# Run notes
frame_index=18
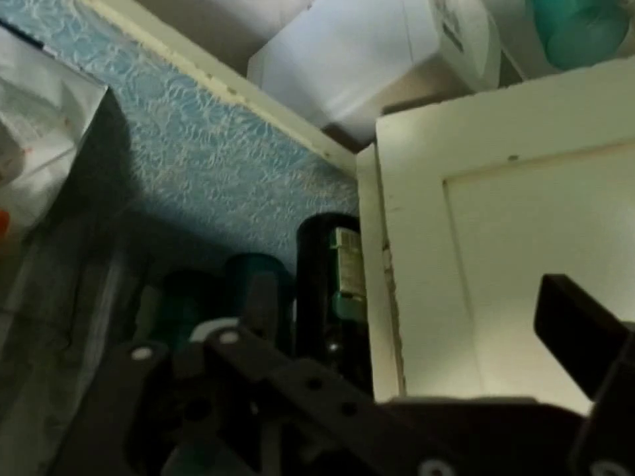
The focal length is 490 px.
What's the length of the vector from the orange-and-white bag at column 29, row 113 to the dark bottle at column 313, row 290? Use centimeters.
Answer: 24.3 centimeters
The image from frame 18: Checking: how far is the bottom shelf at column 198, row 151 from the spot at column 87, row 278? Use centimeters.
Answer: 19.2 centimeters
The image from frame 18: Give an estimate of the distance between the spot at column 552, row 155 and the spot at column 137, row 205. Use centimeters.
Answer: 33.6 centimeters
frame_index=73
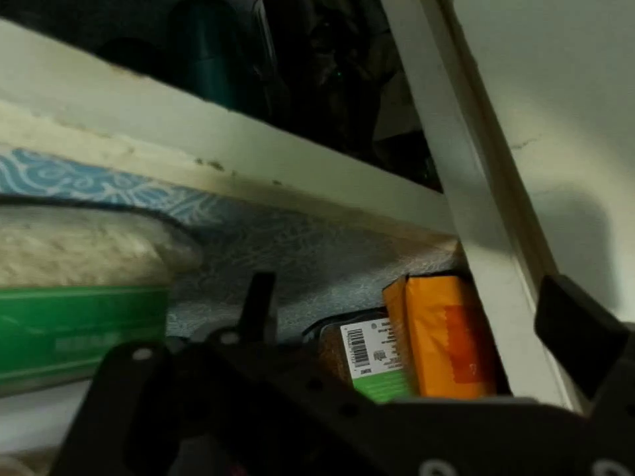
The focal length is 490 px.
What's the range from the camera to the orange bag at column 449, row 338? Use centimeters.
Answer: 27.4 centimeters
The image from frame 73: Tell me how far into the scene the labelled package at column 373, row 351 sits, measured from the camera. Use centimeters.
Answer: 34.0 centimeters
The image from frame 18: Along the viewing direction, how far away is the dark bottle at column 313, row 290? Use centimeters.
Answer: 41.5 centimeters
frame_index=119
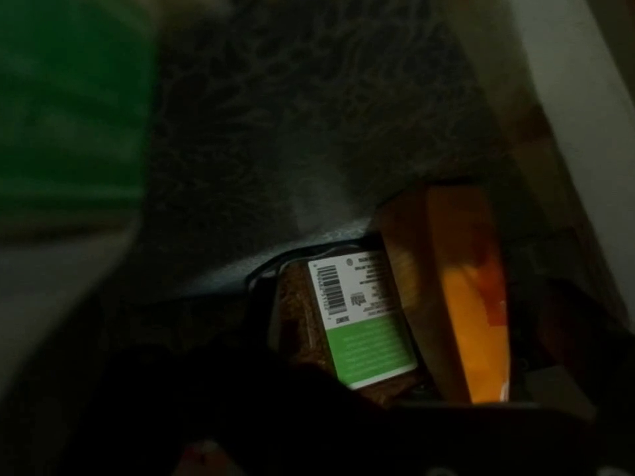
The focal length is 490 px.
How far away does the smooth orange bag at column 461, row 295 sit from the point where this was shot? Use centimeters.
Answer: 19.2 centimeters
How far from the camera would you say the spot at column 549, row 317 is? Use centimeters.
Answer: 15.3 centimeters
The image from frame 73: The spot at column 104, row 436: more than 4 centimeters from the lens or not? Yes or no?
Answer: yes
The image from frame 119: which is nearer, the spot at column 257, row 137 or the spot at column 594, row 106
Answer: the spot at column 257, row 137
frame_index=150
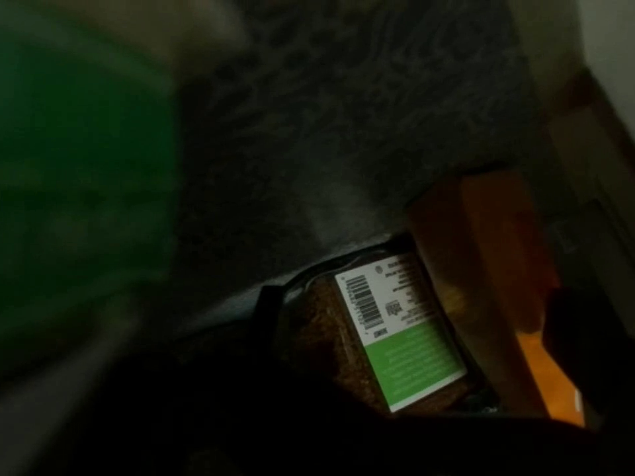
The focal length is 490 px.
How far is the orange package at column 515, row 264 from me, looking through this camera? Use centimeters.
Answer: 16.9 centimeters
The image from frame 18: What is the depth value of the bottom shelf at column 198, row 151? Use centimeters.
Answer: 37.8 centimeters
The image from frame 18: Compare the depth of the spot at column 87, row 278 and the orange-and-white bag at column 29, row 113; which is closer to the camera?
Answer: the orange-and-white bag at column 29, row 113
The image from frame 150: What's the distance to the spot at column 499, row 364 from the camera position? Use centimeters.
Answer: 17.6 centimeters
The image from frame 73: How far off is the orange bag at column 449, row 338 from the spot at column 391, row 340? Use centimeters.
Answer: 7.7 centimeters
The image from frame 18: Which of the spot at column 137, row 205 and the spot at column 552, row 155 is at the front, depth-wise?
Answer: the spot at column 552, row 155
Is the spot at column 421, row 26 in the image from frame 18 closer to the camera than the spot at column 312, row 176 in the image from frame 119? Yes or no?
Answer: no
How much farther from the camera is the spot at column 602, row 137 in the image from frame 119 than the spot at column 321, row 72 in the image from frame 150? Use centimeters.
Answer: 6.2 centimeters
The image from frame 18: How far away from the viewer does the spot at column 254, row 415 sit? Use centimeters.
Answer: 9.8 centimeters
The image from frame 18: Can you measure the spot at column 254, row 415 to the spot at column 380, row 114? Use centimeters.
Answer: 41.7 centimeters
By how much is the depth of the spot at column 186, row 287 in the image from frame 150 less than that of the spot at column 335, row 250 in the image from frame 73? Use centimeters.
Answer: 3.4 centimeters
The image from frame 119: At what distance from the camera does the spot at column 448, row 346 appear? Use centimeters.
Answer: 18.9 centimeters
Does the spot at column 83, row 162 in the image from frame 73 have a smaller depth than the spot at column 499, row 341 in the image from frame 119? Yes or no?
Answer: yes
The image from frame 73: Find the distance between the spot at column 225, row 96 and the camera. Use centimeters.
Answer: 40.3 centimeters
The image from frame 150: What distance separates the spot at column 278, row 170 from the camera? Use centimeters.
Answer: 11.0 centimeters
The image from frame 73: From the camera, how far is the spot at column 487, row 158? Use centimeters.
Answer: 22.2 centimeters
